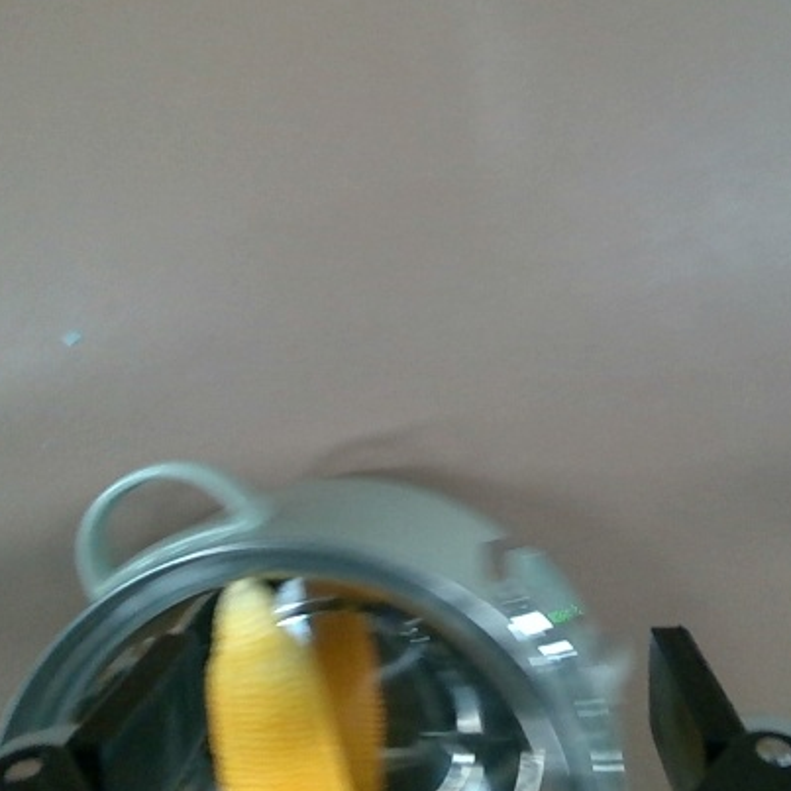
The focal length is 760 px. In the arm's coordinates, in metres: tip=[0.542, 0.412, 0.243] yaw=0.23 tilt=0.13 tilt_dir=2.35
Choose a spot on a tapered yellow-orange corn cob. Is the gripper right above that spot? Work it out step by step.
Tapered yellow-orange corn cob: at (269, 733)
Spot straight below the gripper: (486, 472)
Gap right in the image ≈ -0.067 m
Gap up in the image ≈ -0.066 m
Image right, in the arm's axes = (cos(yaw), sin(yaw)) = (cos(0.23), sin(0.23)) = (0.974, 0.228)
Image up, in the arm's axes = (-sin(yaw), cos(yaw)) = (-0.228, 0.974)
Move = gap right * image right + gap up * image up = -0.067 * (0.974, 0.228) + (-0.066) * (-0.228, 0.974) = (-0.050, -0.080) m
Goal = tip + move = (0.542, 0.412) + (-0.050, -0.080) = (0.492, 0.332) m
Distance to move = sqrt((-0.050)^2 + (-0.080)^2) = 0.094 m
Lined up (within 0.02 m)? 0.094 >= 0.02, so no
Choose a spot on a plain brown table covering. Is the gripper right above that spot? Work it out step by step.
Plain brown table covering: at (475, 144)
Spot straight below the gripper: (486, 472)
Gap right in the image ≈ -0.004 m
Gap up in the image ≈ 0.172 m
Image right, in the arm's axes = (cos(yaw), sin(yaw)) = (cos(0.23), sin(0.23)) = (0.974, 0.228)
Image up, in the arm's axes = (-sin(yaw), cos(yaw)) = (-0.228, 0.974)
Move = gap right * image right + gap up * image up = -0.004 * (0.974, 0.228) + 0.172 * (-0.228, 0.974) = (-0.043, 0.167) m
Goal = tip + move = (0.542, 0.412) + (-0.043, 0.167) = (0.499, 0.579) m
Distance to move = sqrt((-0.043)^2 + 0.167^2) = 0.172 m
Lined up (within 0.02 m)? 0.172 >= 0.02, so no
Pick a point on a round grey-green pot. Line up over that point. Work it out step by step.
Round grey-green pot: at (417, 546)
Spot straight below the gripper: (486, 472)
Gap right in the image ≈ -0.023 m
Gap up in the image ≈ -0.013 m
Image right, in the arm's axes = (cos(yaw), sin(yaw)) = (cos(0.23), sin(0.23)) = (0.974, 0.228)
Image up, in the arm's axes = (-sin(yaw), cos(yaw)) = (-0.228, 0.974)
Move = gap right * image right + gap up * image up = -0.023 * (0.974, 0.228) + (-0.013) * (-0.228, 0.974) = (-0.019, -0.018) m
Goal = tip + move = (0.542, 0.412) + (-0.019, -0.018) = (0.523, 0.394) m
Distance to move = sqrt((-0.019)^2 + (-0.018)^2) = 0.026 m
Already lined up (within 0.02 m)? 0.026 >= 0.02, so no
